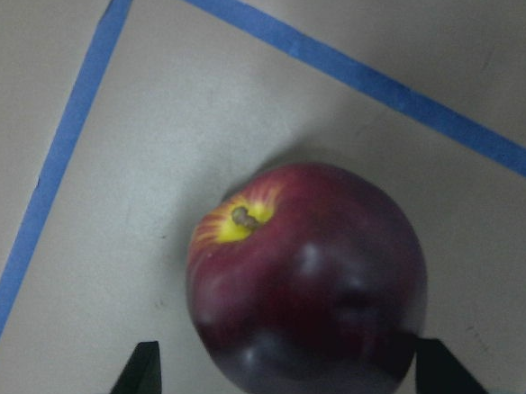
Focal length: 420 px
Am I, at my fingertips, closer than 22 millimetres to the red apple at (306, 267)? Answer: no
